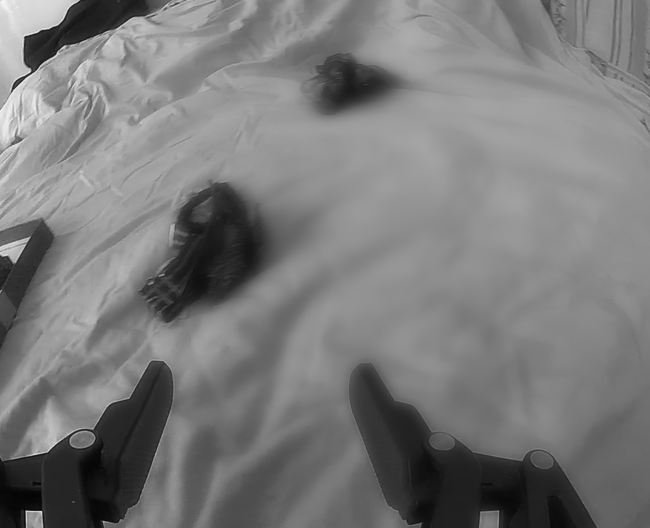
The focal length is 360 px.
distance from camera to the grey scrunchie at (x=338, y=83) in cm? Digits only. 39
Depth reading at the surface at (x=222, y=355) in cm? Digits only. 21
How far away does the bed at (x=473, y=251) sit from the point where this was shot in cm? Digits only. 23
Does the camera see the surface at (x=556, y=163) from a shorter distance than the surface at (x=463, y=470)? No.
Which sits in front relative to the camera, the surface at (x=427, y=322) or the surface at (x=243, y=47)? surface at (x=427, y=322)
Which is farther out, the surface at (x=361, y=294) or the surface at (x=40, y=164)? surface at (x=40, y=164)
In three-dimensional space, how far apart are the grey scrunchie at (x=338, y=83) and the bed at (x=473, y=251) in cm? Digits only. 27
